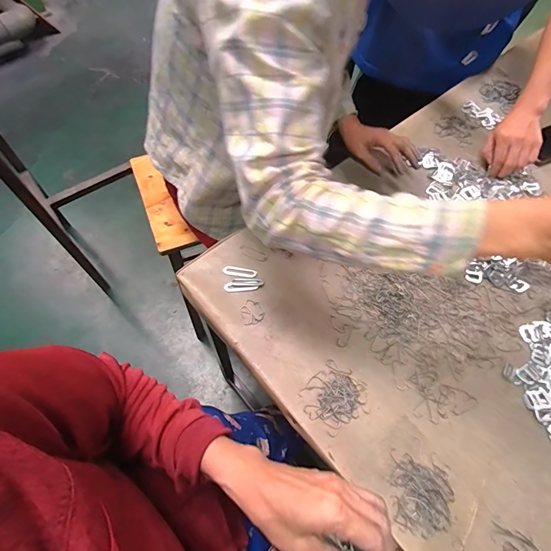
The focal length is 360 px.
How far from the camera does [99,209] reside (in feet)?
4.935

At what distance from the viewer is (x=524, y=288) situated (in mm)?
603

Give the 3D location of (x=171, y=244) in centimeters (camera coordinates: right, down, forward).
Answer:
(-23.6, -7.0, 80.6)

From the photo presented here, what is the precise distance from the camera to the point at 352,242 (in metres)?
0.332

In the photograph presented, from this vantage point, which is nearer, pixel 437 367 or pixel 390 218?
pixel 390 218

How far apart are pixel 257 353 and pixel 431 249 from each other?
0.308 metres

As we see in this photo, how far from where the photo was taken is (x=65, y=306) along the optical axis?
58.54 inches

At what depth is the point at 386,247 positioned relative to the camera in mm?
324

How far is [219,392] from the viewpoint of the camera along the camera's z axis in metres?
1.266

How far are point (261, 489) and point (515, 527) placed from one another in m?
0.376

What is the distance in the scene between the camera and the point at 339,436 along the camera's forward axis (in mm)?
485

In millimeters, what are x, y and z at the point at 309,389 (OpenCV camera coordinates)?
(49, 164, 509)

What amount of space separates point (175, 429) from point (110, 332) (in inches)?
48.13

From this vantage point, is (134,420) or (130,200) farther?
(130,200)

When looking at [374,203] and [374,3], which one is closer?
[374,203]

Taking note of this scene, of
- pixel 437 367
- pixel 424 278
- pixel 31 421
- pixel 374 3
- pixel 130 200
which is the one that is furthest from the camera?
pixel 130 200

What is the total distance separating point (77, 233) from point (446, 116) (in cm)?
142.4

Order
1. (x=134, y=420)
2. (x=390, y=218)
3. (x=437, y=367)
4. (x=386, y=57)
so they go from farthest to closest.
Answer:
(x=386, y=57)
(x=437, y=367)
(x=134, y=420)
(x=390, y=218)

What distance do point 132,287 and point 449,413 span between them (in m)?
1.274

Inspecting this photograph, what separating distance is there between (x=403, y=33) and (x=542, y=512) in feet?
3.225

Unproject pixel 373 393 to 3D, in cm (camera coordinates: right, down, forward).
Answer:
(14.1, 17.1, 51.2)

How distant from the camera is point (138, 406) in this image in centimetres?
35.7

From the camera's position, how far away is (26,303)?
1495 millimetres
